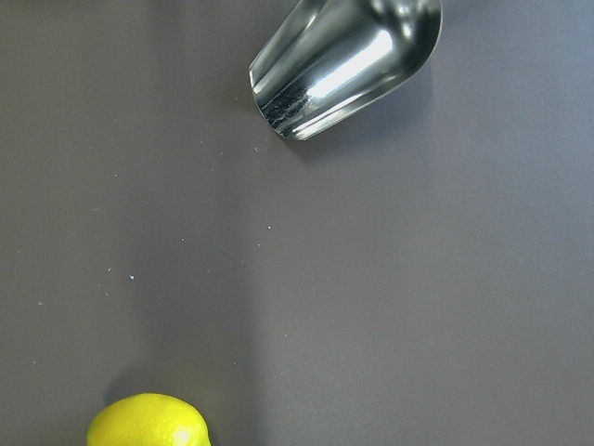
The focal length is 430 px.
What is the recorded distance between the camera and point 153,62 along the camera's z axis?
345mm

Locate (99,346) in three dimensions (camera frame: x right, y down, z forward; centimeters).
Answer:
(-16.2, 10.2, 35.0)

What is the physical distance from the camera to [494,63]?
1.090 feet

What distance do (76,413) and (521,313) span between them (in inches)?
14.43

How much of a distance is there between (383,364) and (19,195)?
1.069ft

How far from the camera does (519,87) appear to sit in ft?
1.088

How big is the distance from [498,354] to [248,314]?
7.85 inches

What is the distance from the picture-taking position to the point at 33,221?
35.1 cm

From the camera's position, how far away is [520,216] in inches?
13.10

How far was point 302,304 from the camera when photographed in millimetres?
342

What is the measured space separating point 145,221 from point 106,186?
0.043 metres

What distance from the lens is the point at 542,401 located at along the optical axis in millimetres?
334

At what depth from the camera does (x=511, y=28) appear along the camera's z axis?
13.04 inches

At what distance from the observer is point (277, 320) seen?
13.51 inches

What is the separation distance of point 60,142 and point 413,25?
0.946ft

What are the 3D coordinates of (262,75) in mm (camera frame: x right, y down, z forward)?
(-27, -110, 323)

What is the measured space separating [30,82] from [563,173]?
43.1 cm

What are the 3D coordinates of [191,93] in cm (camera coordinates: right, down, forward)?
(-8.5, -10.3, 34.4)
